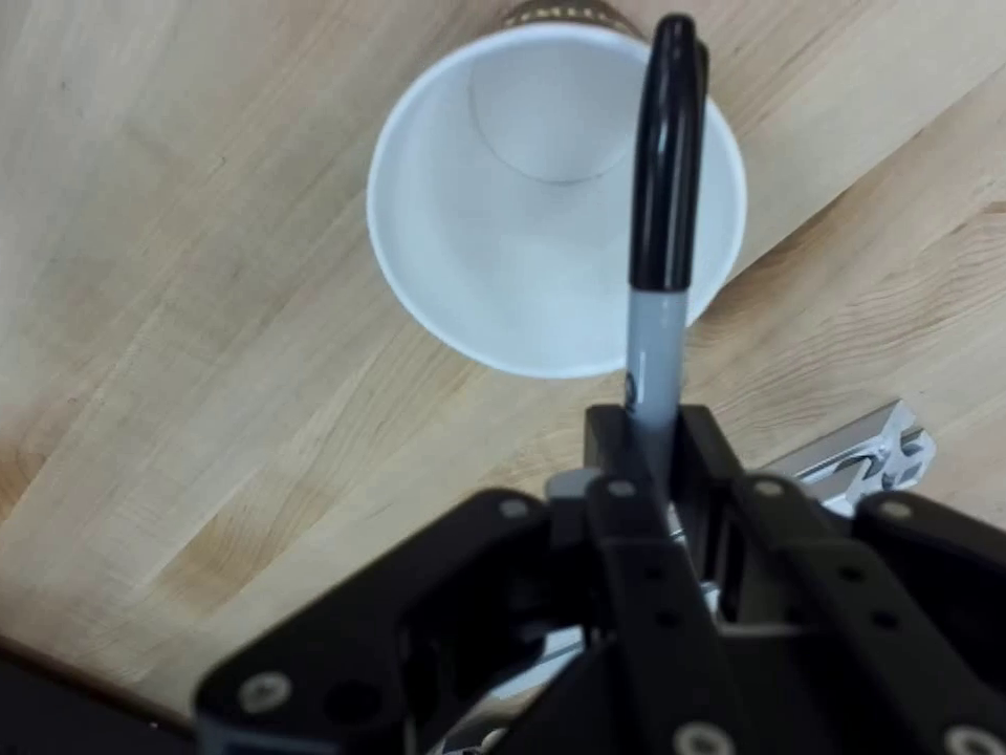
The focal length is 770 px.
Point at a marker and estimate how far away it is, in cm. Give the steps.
Pixel: (678, 64)
Opposite edges: (630, 254), (692, 259)
Apparent span = √((692 − 630)² + (259 − 254)²) = 62 px
Real span ≈ 1.2 cm
Distance from the camera = focal length × real span ÷ apparent span = 770 × 1.2 ÷ 62 = 14.9 cm
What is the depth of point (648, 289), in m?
0.15
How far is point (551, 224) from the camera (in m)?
0.28
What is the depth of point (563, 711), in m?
0.08
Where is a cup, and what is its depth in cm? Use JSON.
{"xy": [501, 171], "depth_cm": 28.2}
